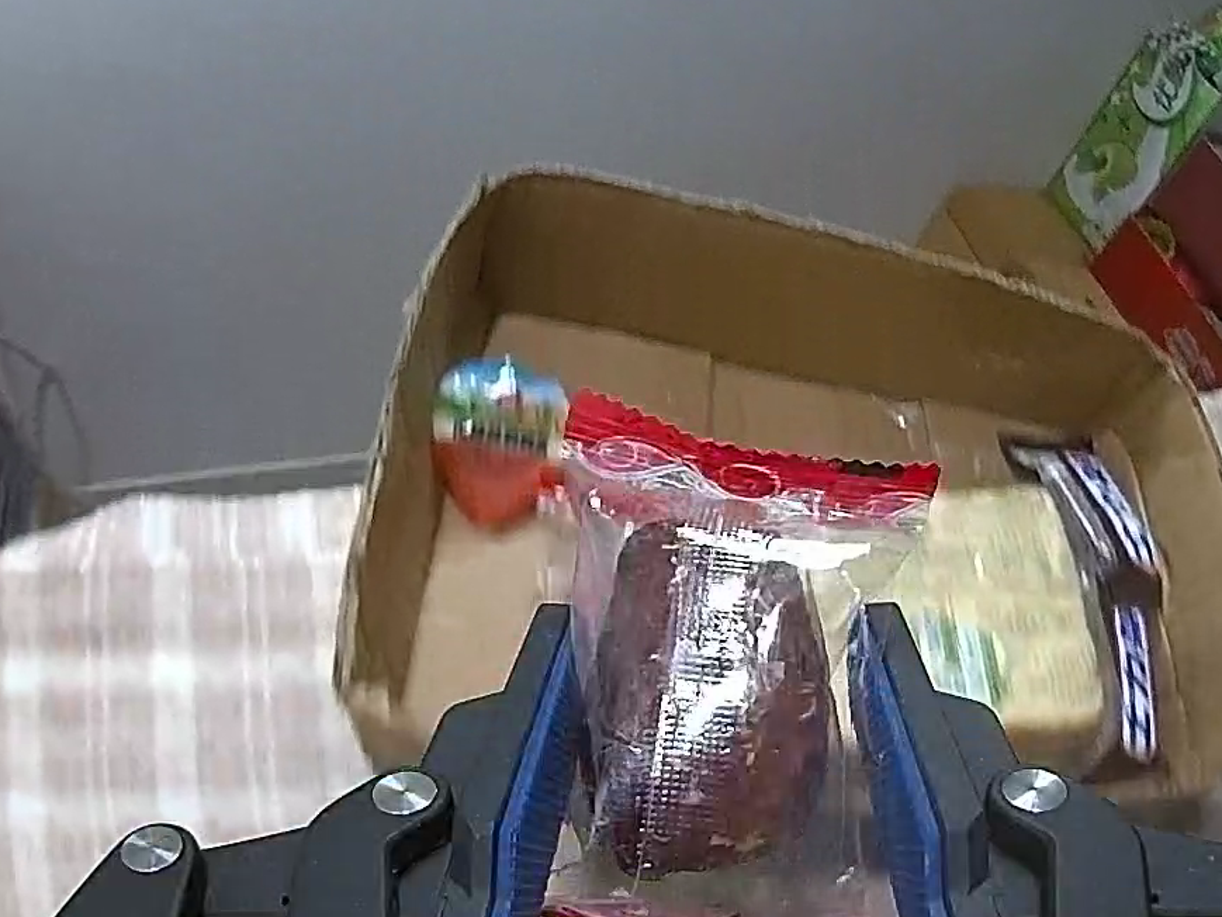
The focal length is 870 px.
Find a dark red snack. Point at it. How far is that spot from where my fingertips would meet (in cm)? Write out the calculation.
Where the fingertips would meet: pixel (719, 631), depth ~ 13.1 cm
Dark red snack: pixel (716, 716), depth ~ 9.9 cm
Ahead = object depth - fingertip depth = 9.9 - 13.1 = -3.2 cm
Right of the fingertips ~ 0.0 cm
Down from the fingertips ~ 0.3 cm
Distance = sqrt(ahead**2 + right**2 + down**2) = sqrt((-3.2)**2 + 0.0**2 + 0.3**2) = 3.2 cm
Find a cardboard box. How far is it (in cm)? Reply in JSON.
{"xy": [738, 324], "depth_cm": 29.2}
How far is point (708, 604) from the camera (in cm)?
10.8
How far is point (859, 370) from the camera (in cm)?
30.8
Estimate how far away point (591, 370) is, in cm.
28.2
